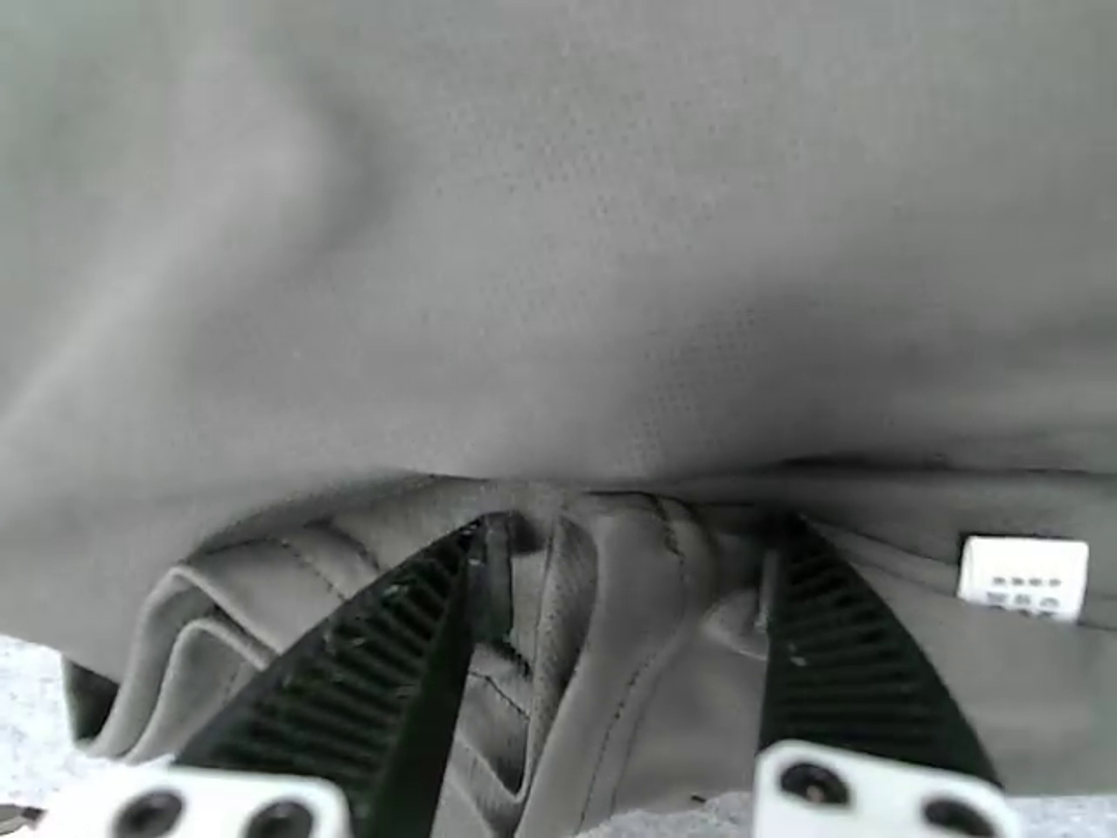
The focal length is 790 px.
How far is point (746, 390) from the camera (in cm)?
14.0
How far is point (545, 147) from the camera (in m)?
0.121
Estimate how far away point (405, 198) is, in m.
0.127
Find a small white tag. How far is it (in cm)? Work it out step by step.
Position in the image: (1025, 578)
Opposite edges: (960, 570), (1085, 583)
Size in the image = sqrt((1085 - 960)**2 + (583 - 570)**2) = 126 px
Real size ~ 2.3 cm
Depth = focal length * real size / size in the image = 790 * 2.3 / 126 = 14.4 cm
